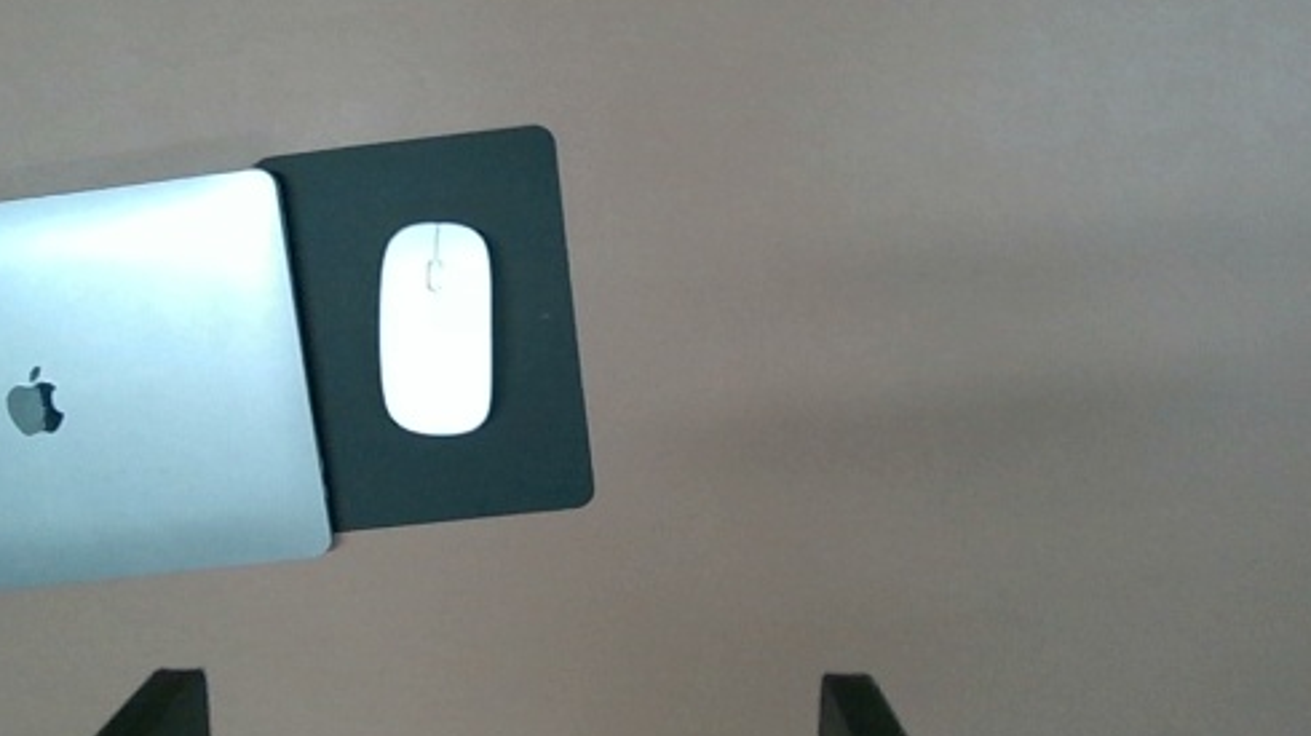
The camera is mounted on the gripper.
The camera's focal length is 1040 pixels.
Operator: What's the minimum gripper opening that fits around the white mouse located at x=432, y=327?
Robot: 5.8 centimetres
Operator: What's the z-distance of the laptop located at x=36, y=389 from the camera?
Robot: 55.8 centimetres
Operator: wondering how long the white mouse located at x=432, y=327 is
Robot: 11.2 centimetres
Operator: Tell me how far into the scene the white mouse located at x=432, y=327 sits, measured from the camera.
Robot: 54.2 centimetres
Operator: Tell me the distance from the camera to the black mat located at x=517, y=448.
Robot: 56.9 centimetres
